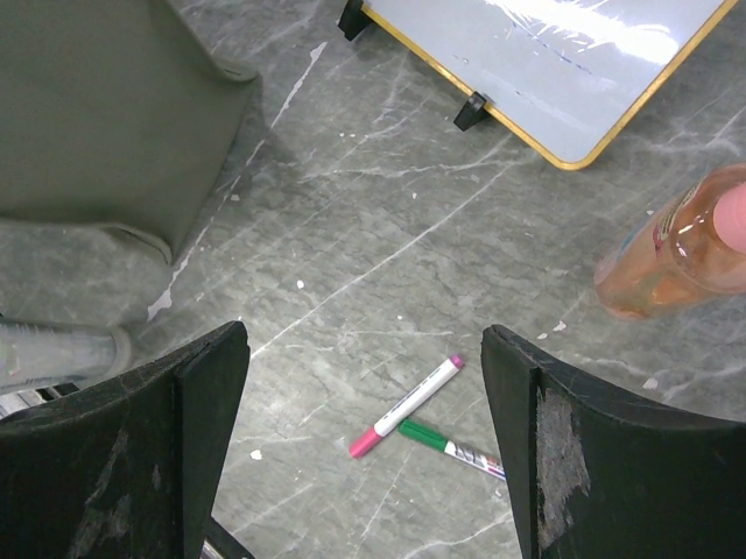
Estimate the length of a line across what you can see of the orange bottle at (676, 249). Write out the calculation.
Actual size ≈ 5.2 cm
Opposite edges: (665, 206), (692, 304)
Apparent size = √((692 − 665)² + (304 − 206)²) = 102 px
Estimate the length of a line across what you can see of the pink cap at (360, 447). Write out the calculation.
Actual size ≈ 2.9 cm
Opposite edges: (351, 456), (376, 433)
Apparent size = √((376 − 351)² + (456 − 433)²) = 34 px
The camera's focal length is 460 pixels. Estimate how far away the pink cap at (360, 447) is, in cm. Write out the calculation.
Distance = focal length × actual size ÷ apparent size = 460 × 2.9 ÷ 34 = 39.2 cm
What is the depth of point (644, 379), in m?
0.349
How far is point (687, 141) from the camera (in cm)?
36.1
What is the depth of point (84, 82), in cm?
30.3
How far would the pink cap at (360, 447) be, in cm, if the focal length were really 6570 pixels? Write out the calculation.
Distance = focal length × actual size ÷ apparent size = 6570 × 2.9 ÷ 34 = 560.4 cm
